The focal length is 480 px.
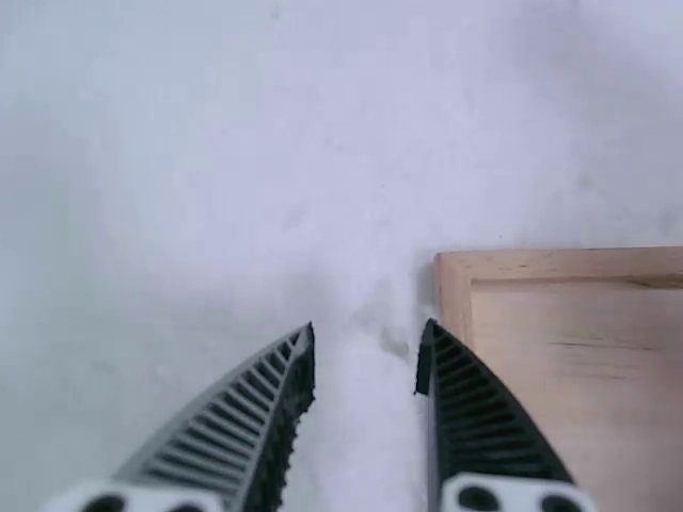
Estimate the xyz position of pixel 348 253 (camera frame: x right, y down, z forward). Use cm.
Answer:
(0.2, -0.1, 16.4)

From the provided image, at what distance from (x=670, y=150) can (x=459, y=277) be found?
3.66 inches

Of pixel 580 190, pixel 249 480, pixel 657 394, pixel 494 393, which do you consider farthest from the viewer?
pixel 580 190

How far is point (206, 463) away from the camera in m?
0.081

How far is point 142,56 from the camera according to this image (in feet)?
0.614

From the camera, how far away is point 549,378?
151 mm

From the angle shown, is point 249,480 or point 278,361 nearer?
point 249,480

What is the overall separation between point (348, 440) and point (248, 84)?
0.432 feet

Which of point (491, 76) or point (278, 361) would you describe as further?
point (491, 76)

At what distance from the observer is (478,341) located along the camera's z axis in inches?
6.10

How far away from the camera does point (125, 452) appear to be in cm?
14.9

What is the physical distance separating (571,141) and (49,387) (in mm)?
196

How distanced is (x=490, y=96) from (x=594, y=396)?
10.9 centimetres

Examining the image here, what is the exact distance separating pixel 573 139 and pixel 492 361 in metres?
0.086

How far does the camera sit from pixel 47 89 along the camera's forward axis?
184 millimetres

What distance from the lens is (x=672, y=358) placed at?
15.1 cm

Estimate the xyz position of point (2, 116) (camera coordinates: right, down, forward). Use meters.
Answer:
(-0.128, -0.053, 0.181)

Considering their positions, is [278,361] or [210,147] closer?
[278,361]

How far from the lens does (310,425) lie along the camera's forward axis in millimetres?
150

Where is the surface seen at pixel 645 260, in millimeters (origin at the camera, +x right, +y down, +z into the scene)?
(99, 1, 158)

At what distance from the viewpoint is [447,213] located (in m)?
0.167

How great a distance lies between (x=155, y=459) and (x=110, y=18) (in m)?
0.180

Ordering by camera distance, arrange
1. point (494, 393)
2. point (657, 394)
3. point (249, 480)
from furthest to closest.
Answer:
point (657, 394) > point (494, 393) > point (249, 480)
